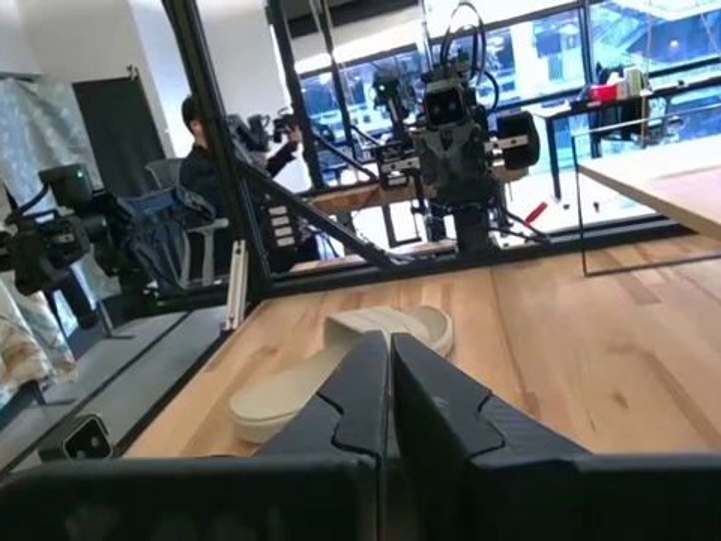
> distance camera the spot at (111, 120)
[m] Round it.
About 3.29 m from the camera.
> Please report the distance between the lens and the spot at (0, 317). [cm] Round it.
Roughly 243 cm from the viewpoint.
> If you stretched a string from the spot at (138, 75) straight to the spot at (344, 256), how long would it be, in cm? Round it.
Estimated: 315 cm.
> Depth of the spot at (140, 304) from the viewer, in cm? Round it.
It's about 91 cm away.
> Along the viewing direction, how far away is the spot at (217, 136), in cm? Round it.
74 cm.
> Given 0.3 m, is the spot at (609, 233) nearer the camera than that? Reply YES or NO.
NO
